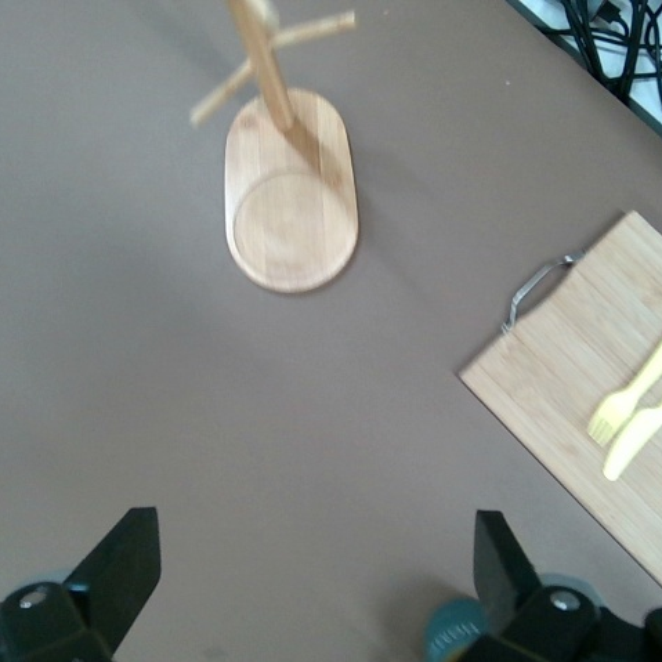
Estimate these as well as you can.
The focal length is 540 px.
Q1. How far does the hand need to go straight ahead to be even with the cutting board @ (543, 376), in meters? Round it. Leave out the unit.
A1. 0.35

Q2. For alignment with the cutting board @ (543, 376), would you move the gripper left or right?
A2. right

